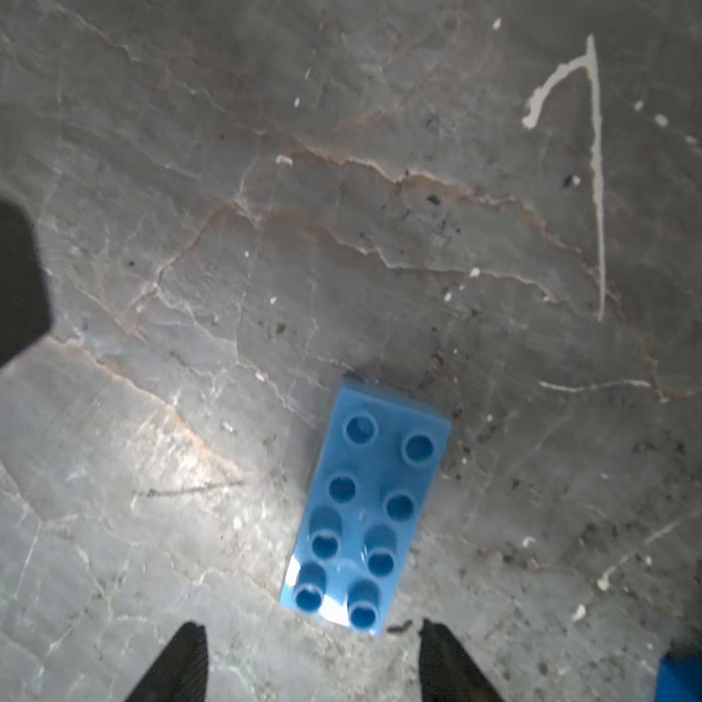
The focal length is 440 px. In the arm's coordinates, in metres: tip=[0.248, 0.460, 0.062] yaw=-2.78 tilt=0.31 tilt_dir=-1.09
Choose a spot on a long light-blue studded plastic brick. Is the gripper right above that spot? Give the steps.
Long light-blue studded plastic brick: at (365, 514)
Going straight down, the gripper lands at: (325, 573)
Offset right in the picture: about 0.010 m
Offset up in the picture: about 0.015 m
Picture right, in the arm's axes = (cos(yaw), sin(yaw)) = (cos(-2.78), sin(-2.78)) = (-0.935, -0.354)
Picture up, in the arm's axes = (-sin(yaw), cos(yaw)) = (0.354, -0.935)
Move = offset right * picture right + offset up * picture up = 0.010 * (-0.935, -0.354) + 0.015 * (0.354, -0.935) = (-0.004, -0.018) m
Goal = tip + move = (0.248, 0.460) + (-0.004, -0.018) = (0.244, 0.442) m
Distance to move = sqrt((-0.004)^2 + (-0.018)^2) = 0.018 m
Lined up (within 0.02 m)? 0.018 < 0.02, so yes
